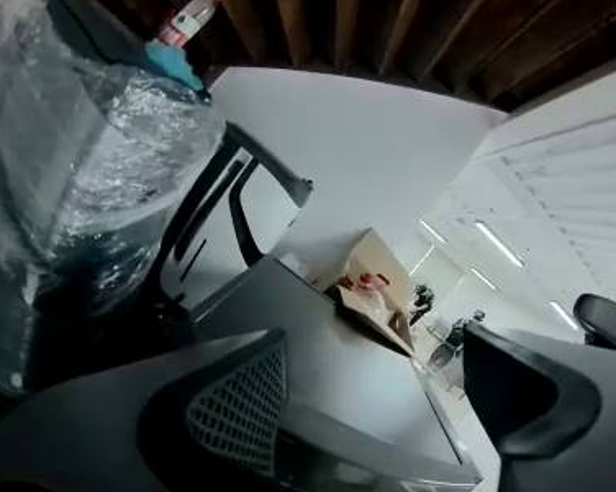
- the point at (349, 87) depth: 1419 millimeters
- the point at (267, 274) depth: 679 millimeters
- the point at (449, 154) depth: 1472 millimeters
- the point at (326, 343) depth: 563 millimeters
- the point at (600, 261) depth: 1719 millimeters
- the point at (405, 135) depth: 1466 millimeters
